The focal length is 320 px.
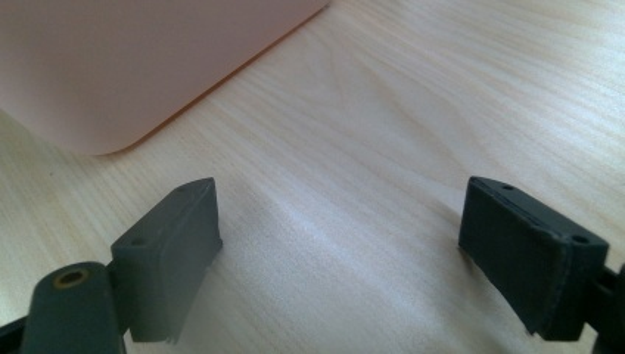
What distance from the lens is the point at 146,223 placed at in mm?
67

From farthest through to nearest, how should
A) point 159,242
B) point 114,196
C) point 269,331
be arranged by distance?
point 114,196 → point 269,331 → point 159,242

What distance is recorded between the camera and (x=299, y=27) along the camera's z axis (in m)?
0.16

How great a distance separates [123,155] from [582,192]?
0.17m

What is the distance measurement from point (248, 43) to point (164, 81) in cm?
4.0

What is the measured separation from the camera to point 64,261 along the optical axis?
10.2 cm

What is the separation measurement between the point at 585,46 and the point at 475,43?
5.0cm

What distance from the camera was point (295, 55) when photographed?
0.15m

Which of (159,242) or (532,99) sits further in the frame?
(532,99)

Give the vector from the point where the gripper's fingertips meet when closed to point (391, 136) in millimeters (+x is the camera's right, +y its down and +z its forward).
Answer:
(22, -22, 11)

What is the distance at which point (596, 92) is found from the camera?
133mm

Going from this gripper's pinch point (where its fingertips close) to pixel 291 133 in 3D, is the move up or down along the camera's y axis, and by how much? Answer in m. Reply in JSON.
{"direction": "up", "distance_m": 0.023}

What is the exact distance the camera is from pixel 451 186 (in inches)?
4.44

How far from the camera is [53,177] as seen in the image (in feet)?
0.38

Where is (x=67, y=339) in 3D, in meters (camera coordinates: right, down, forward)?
(-0.034, 0.023, 0.044)

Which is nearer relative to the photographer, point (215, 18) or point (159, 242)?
point (159, 242)

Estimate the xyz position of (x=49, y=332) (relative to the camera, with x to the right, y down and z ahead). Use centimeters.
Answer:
(-3.7, 2.2, 4.5)

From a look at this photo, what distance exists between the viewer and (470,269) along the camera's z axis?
99 millimetres

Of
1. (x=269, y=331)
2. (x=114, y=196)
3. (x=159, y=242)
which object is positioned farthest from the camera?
(x=114, y=196)

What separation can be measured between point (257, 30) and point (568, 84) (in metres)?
0.13

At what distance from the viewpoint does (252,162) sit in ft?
0.39

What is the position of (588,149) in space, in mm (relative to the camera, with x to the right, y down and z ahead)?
(104, -10, 119)

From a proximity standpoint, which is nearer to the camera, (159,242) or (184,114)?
(159,242)

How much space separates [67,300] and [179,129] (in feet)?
0.28

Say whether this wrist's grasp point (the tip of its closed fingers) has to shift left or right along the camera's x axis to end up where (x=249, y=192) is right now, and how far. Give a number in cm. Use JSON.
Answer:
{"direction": "left", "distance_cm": 3.1}

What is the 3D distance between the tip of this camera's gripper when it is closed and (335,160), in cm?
1.4

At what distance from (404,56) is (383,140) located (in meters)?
0.05
